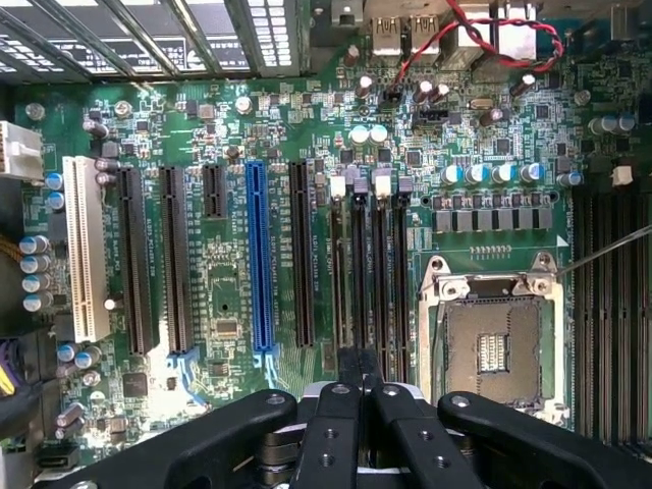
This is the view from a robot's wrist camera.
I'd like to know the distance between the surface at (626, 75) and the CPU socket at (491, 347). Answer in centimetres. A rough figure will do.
16 centimetres
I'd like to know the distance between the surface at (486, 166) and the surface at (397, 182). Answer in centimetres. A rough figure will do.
5 centimetres
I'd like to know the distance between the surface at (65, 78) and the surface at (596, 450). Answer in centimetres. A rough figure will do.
24 centimetres
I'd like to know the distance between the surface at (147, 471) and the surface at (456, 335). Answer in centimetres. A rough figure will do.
17 centimetres
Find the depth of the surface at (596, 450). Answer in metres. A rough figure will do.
0.08 metres
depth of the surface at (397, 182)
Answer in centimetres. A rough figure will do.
19 centimetres
